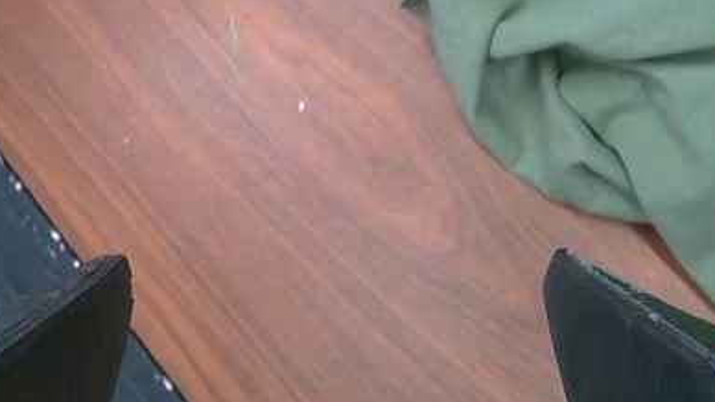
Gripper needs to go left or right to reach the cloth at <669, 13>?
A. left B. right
B. right
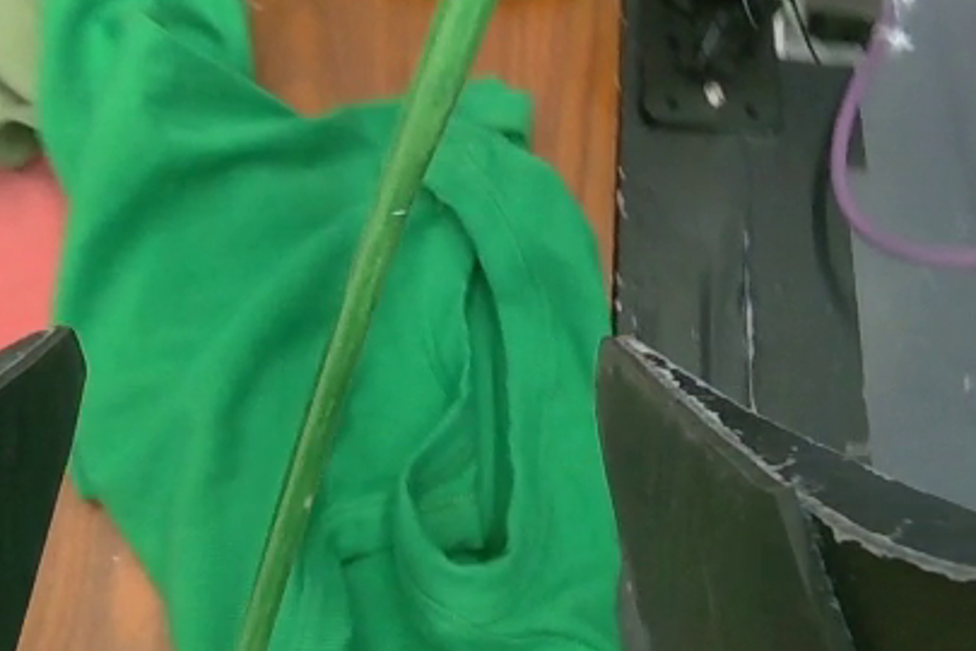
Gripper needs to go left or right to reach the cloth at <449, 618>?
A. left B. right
B. right
